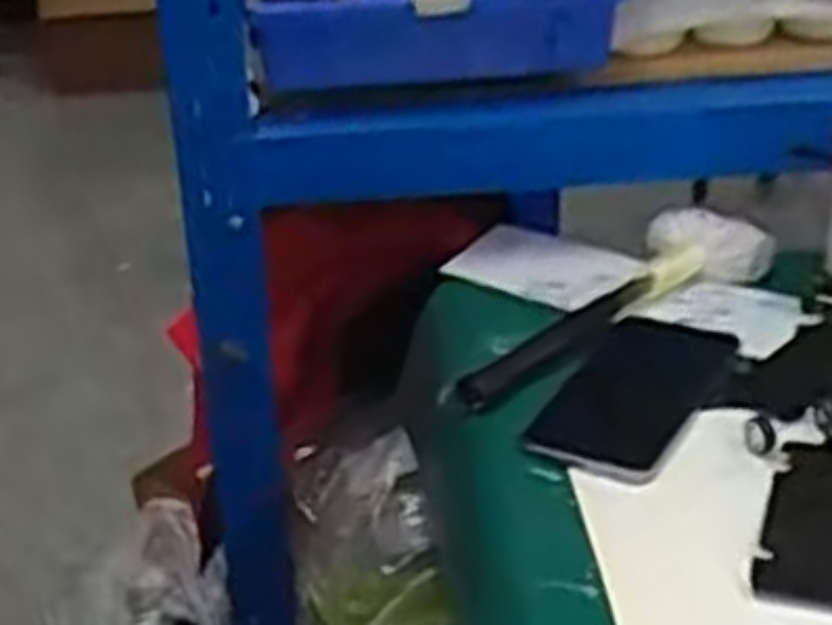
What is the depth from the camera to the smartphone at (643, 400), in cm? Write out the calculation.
Edges: (523, 442), (738, 342)
Real size across the view ≈ 13.3 cm
Size in pixels = sqrt((738 - 523)^2 + (442 - 342)^2) = 237 px
Focal length ≈ 1370 px
Distance from the camera = focal length * real size / size in pixels = 1370 * 13.3 / 237 = 76.9 cm
